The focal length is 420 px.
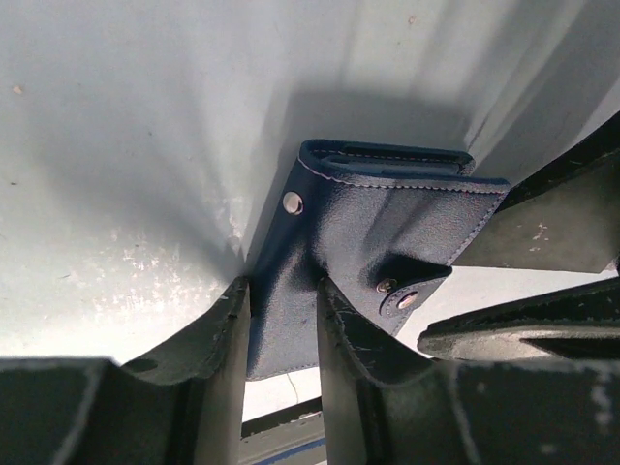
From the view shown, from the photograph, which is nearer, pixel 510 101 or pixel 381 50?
pixel 381 50

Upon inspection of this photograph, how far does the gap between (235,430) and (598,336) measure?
0.103 m

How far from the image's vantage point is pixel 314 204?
0.117 meters

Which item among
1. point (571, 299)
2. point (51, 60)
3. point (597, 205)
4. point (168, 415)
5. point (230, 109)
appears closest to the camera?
point (168, 415)

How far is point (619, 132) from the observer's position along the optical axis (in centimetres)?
13.8

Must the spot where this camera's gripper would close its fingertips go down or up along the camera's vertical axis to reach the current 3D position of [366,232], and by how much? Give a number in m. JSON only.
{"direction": "up", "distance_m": 0.019}

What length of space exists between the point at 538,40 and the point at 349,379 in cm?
11.8

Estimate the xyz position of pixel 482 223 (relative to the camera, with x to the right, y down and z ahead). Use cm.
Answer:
(6.2, -0.3, 15.2)

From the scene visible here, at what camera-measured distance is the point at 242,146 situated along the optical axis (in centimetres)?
10.8

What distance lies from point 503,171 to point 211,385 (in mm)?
149

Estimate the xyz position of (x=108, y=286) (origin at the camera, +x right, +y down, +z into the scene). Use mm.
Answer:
(-61, 16, 122)

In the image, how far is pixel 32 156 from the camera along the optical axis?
8.7 centimetres

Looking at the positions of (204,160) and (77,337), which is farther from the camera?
(77,337)

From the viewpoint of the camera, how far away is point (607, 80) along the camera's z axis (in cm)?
15.6

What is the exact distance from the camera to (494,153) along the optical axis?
15.8 cm

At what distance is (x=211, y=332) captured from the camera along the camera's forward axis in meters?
0.090

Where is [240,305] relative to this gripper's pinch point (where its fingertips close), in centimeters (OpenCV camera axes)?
(-1.0, 0.1, -3.5)

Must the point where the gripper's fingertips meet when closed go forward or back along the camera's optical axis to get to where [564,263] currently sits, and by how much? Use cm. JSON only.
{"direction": "forward", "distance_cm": 2.2}

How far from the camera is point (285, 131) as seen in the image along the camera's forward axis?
0.362 feet

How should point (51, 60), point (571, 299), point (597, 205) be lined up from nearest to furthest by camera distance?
1. point (51, 60)
2. point (571, 299)
3. point (597, 205)

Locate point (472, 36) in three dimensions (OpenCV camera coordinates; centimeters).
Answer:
(4.4, -5.3, 11.5)

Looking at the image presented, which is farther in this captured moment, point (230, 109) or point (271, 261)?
point (271, 261)

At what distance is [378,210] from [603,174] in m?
0.075

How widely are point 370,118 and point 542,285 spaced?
0.685 feet

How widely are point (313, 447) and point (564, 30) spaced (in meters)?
0.307

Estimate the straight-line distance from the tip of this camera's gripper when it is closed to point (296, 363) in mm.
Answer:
58

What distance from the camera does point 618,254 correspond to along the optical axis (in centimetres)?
16.4
